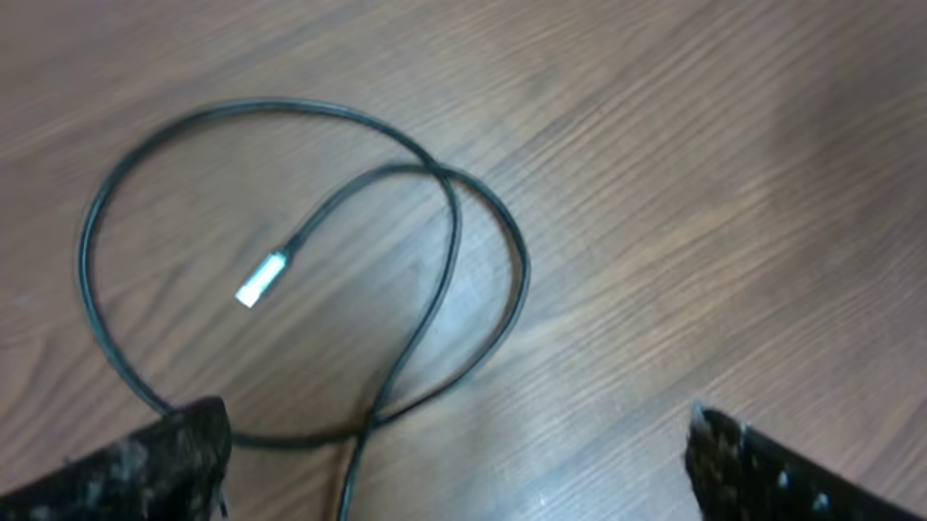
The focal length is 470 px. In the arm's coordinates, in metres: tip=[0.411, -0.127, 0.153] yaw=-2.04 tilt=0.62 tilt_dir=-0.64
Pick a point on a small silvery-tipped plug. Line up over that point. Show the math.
Small silvery-tipped plug: pixel (255, 287)
Where the gripper would land: (426, 370)
Offset right in the picture ≈ -0.090 m
Offset up in the picture ≈ 0.042 m
Picture right, in the arm's axes = (cos(yaw), sin(yaw)) = (cos(-2.04), sin(-2.04)) = (-0.452, -0.892)
Picture up, in the arm's axes = (-sin(yaw), cos(yaw)) = (0.892, -0.452)
Move = offset right × picture right + offset up × picture up = -0.090 × (-0.452, -0.892) + 0.042 × (0.892, -0.452) = (0.078, 0.061) m
Target = tip + move = (0.411, -0.127) + (0.078, 0.061) = (0.489, -0.066) m
Distance to move = √(0.078² + 0.061²) = 0.099 m
Lined up already (within 0.02 m)? 0.099 ≥ 0.02, so no
